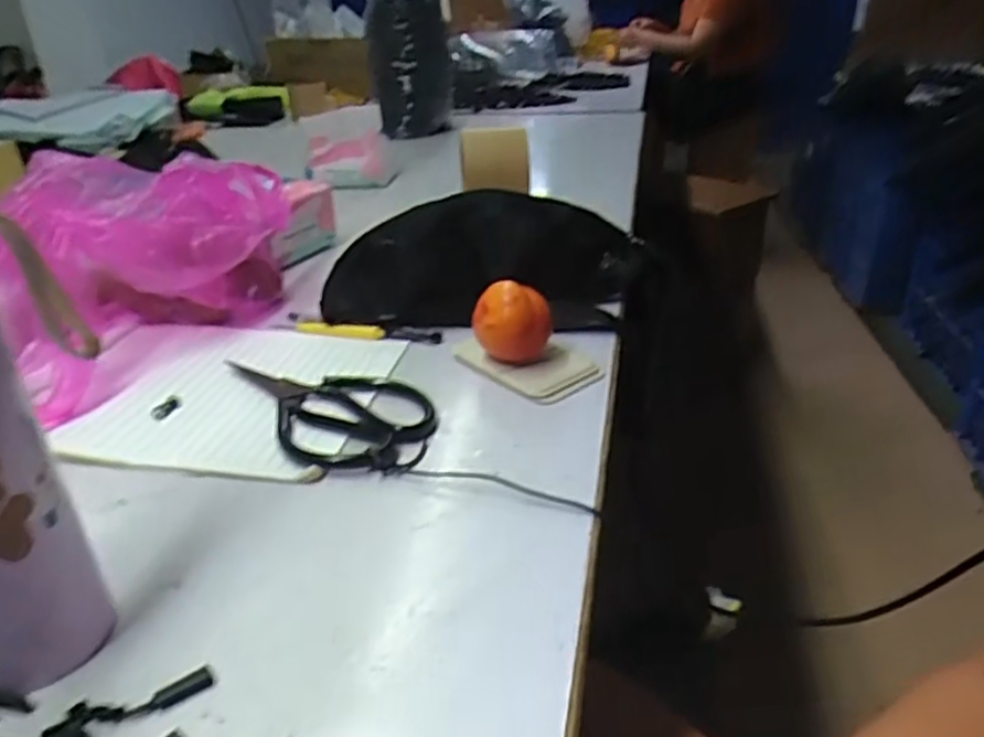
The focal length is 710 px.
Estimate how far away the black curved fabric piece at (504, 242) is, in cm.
61.9
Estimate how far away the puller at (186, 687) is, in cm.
30.0
